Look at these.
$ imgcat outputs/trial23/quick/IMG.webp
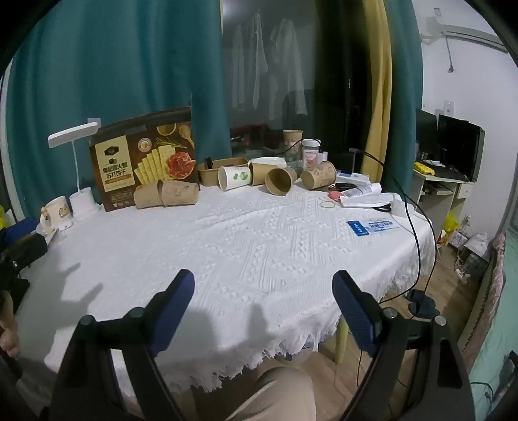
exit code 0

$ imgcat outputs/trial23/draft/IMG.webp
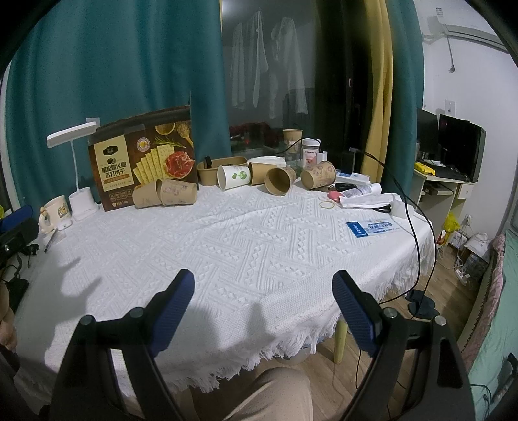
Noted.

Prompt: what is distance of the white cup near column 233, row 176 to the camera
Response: 54.7 cm

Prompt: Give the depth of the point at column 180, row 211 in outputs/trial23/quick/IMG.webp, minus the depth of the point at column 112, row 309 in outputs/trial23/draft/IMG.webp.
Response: 26.6 cm

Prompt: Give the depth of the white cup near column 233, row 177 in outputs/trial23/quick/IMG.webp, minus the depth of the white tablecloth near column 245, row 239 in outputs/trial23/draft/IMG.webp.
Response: 18.9 cm

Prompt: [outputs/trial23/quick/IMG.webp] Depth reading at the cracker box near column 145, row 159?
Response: 48.0 cm

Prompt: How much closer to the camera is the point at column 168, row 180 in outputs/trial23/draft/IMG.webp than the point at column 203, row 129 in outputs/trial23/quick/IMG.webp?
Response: 12.5 cm

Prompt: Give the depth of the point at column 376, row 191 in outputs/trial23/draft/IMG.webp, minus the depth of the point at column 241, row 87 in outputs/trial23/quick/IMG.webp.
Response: -48.7 cm

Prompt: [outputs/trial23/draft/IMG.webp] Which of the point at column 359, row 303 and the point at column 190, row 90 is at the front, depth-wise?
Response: the point at column 359, row 303

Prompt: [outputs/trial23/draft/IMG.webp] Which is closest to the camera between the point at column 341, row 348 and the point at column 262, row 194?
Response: the point at column 262, row 194

